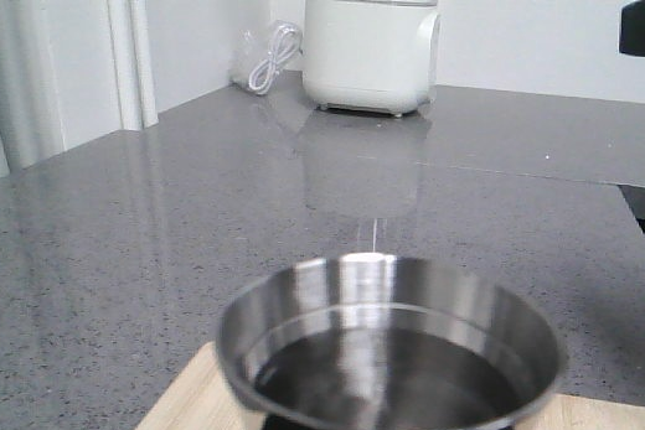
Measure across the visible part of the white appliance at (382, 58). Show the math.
True size ≈ 20.5 cm
Edge pixels: (304, 58), (435, 58)
Size in the image = 435 − 304 = 131 px
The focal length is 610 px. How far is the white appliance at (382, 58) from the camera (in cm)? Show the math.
Depth = focal length × true size / size in the image = 610 × 20.5 / 131 = 95.5 cm
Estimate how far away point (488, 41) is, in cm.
121.2
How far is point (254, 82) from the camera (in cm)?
106.0
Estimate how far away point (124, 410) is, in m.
0.31
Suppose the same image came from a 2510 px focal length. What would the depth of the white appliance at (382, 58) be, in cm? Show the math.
Depth = focal length × true size / size in the image = 2510 × 20.5 / 131 = 392.8 cm
